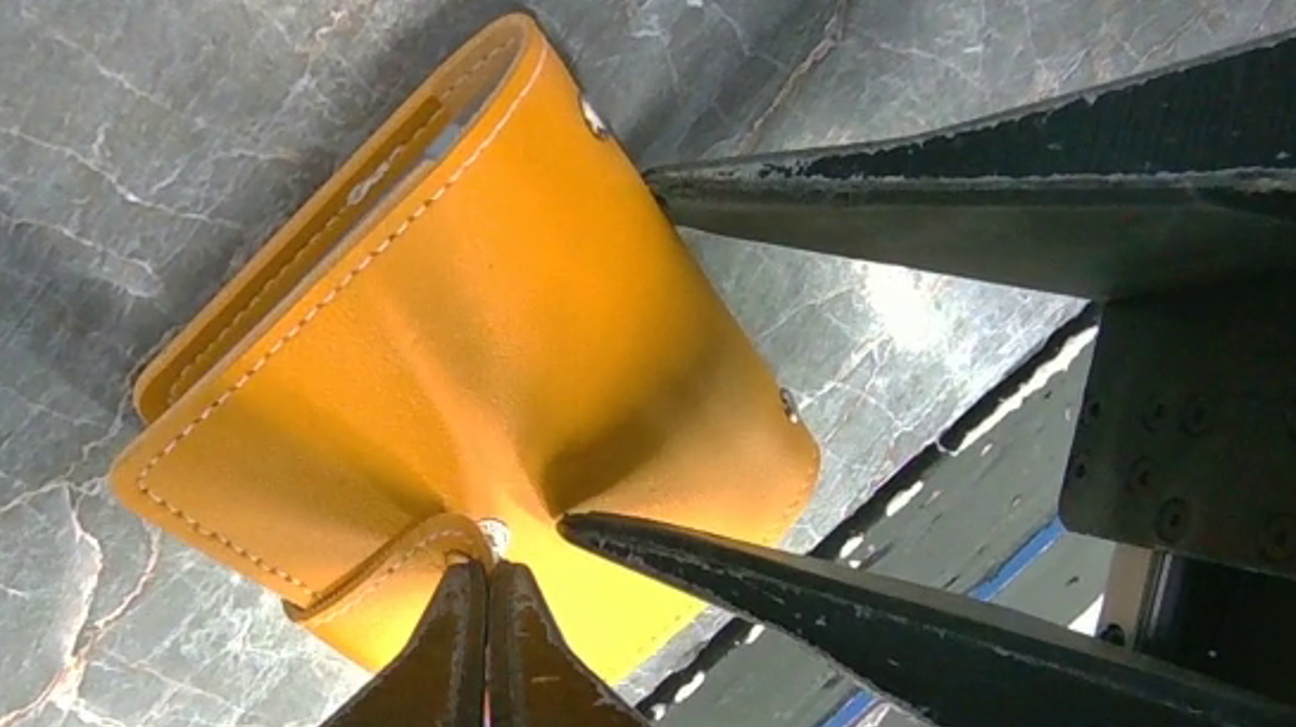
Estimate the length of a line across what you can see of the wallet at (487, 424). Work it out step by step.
Real span ≈ 7.8 cm
Endpoints: (293, 619), (676, 236)
Span in the image = √((676 − 293)² + (619 − 236)²) = 542 px
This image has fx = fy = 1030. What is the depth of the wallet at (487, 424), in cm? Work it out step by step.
Distance = focal length × real span ÷ span in the image = 1030 × 7.8 ÷ 542 = 14.8 cm
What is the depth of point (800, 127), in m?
0.168
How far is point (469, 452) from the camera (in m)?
0.145
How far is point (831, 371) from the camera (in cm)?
20.4
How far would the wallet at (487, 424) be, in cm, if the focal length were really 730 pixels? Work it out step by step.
Distance = focal length × real span ÷ span in the image = 730 × 7.8 ÷ 542 = 10.5 cm
